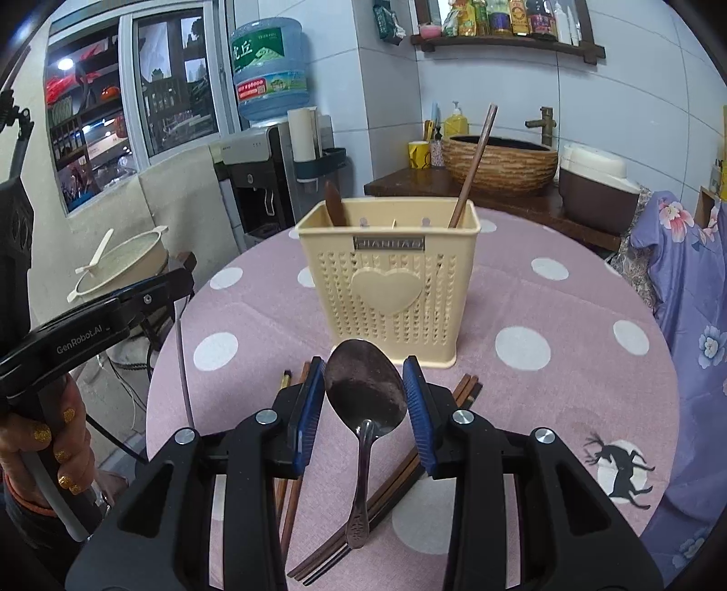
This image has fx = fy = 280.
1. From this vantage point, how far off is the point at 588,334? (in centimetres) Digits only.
27.0
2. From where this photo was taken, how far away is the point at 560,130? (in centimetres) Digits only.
71.7
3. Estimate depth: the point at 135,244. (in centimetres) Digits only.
57.8
